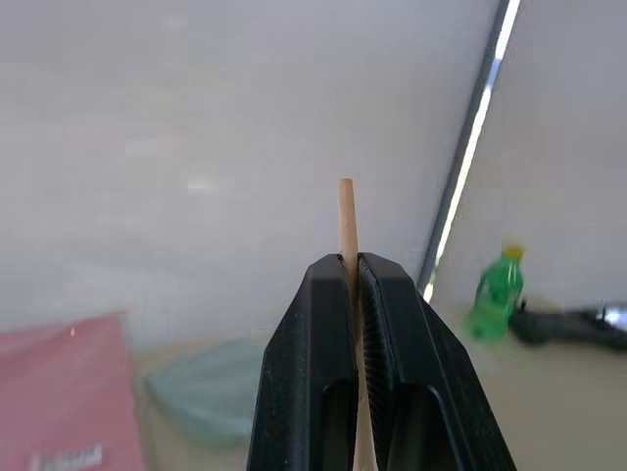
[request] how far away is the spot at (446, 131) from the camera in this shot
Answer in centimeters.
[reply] 84.3 centimeters
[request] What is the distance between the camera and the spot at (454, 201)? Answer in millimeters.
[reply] 921 millimeters
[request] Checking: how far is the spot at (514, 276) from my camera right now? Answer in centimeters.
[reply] 58.4 centimeters
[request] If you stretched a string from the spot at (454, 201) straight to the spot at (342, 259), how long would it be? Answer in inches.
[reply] 35.0 inches
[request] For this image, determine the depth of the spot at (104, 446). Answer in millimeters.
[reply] 309 millimeters
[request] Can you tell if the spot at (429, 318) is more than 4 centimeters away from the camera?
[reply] yes
